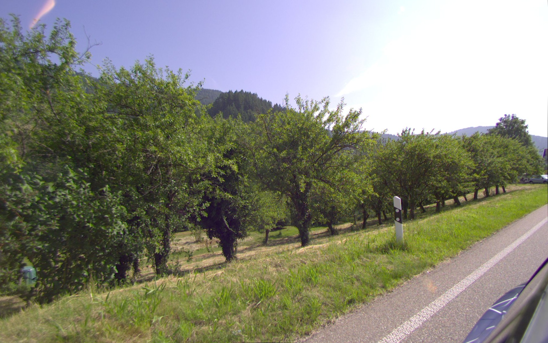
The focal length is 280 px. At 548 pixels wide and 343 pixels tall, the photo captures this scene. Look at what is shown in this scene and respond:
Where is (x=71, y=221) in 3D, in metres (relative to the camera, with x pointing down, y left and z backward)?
(0.96, 3.72, -5.30)

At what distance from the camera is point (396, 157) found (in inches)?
717

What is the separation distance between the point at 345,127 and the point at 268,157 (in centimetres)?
294

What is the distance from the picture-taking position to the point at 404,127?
1812 cm

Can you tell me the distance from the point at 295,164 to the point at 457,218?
5.33m

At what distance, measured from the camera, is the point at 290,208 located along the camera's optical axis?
1094 centimetres

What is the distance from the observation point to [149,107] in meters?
7.26

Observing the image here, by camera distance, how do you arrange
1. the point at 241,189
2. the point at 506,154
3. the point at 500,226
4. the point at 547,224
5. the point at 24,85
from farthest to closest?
the point at 506,154
the point at 241,189
the point at 547,224
the point at 500,226
the point at 24,85

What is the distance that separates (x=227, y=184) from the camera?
1238cm

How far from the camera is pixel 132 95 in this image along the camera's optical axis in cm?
772

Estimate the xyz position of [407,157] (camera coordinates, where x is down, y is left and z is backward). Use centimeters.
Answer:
(-61, -826, -1707)

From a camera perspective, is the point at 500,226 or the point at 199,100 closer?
the point at 199,100

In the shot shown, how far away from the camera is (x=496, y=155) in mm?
23055

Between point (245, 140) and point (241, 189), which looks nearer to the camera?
point (245, 140)

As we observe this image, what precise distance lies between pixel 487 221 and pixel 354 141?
443 centimetres

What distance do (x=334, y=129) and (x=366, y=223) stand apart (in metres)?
23.0

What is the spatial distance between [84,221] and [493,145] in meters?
32.7

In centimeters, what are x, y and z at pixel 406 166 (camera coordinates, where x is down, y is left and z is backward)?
(-10, -862, -1793)

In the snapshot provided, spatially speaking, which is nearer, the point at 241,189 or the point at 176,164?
the point at 176,164

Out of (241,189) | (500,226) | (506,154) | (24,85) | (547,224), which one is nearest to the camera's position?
(24,85)

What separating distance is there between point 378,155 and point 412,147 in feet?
6.64

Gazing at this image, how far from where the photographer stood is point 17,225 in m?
5.09

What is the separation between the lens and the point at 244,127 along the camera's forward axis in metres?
12.8
